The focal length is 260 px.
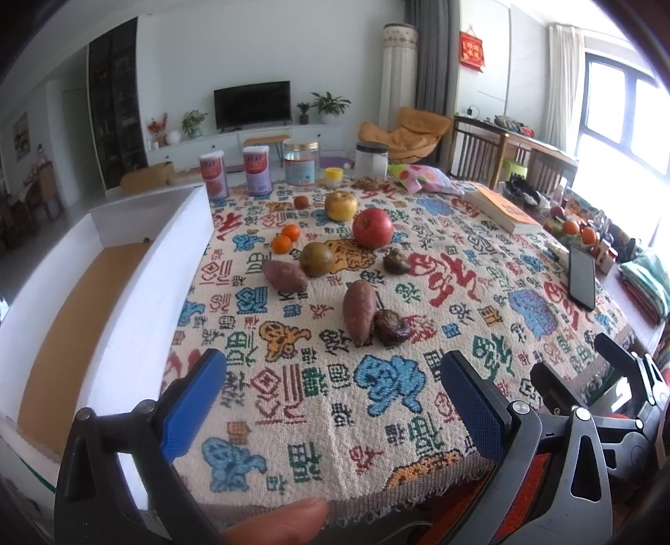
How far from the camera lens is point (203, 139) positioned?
2.381 m

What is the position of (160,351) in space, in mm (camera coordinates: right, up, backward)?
(-195, -84, -238)

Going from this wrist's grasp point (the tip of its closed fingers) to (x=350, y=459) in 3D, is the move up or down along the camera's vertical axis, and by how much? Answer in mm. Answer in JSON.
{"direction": "down", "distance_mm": 124}

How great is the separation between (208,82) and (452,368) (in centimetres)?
333.2

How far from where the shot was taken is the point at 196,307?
0.321m

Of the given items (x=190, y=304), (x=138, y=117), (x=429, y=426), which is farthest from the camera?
(x=138, y=117)

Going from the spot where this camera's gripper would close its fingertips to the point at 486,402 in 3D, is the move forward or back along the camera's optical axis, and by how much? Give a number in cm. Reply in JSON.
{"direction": "back", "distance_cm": 6.0}

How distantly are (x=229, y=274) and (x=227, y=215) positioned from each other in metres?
0.215

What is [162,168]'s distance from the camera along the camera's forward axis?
2.183 m

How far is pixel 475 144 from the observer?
1877 mm

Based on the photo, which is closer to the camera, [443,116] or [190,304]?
[190,304]

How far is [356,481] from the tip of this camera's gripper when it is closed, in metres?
0.145

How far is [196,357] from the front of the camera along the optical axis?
0.260m

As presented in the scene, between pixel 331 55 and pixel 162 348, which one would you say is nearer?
pixel 162 348

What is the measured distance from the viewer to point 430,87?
2053mm

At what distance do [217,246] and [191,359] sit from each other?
238 millimetres

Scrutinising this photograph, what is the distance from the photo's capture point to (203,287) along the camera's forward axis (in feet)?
1.148

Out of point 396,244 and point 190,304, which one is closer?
point 190,304

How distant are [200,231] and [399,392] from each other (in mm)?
389

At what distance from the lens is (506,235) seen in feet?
1.640

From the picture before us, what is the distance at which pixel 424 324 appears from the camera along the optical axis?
1.007 feet

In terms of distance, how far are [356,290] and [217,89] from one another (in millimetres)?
3138

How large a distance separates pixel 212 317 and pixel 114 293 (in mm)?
215

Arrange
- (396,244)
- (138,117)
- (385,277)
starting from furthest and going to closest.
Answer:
(138,117), (396,244), (385,277)

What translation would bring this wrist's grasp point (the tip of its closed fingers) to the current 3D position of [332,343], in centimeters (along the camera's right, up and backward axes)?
(0.1, -3.9, -15.5)

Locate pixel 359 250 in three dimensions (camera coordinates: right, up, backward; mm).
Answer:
(47, 44, -427)

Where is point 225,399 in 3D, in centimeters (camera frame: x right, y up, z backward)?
(-10.7, -12.3, -22.5)
